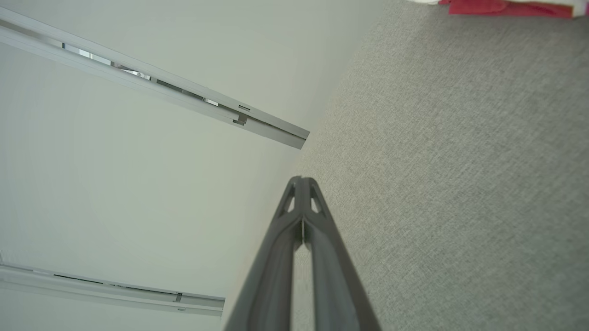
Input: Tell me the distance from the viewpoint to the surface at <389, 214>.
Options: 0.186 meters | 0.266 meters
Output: 0.186 meters
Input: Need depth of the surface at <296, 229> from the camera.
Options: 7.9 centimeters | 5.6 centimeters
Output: 7.9 centimeters
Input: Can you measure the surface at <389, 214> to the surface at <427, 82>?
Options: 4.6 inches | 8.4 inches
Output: 4.6 inches
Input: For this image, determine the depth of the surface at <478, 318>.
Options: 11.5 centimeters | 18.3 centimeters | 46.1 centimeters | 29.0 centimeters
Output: 11.5 centimeters
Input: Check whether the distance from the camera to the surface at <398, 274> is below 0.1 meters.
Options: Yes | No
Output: No
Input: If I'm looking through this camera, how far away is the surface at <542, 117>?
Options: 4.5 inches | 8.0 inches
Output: 4.5 inches
